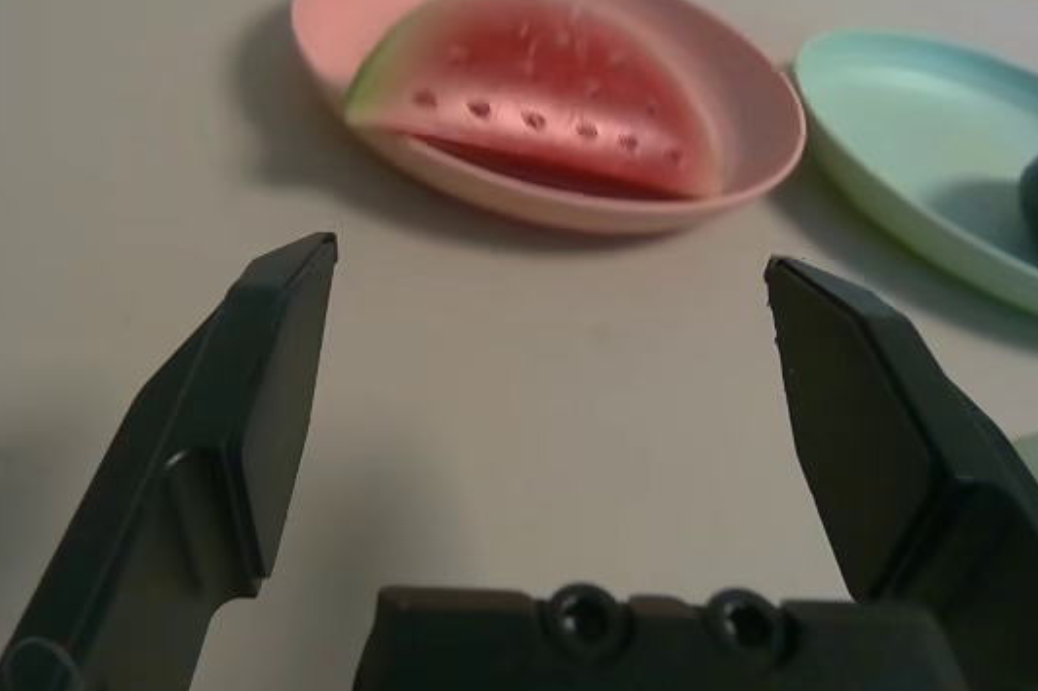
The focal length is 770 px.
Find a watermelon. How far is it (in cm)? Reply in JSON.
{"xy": [521, 81], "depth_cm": 22.9}
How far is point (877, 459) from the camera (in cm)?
9.0
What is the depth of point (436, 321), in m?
0.20
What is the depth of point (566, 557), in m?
0.16
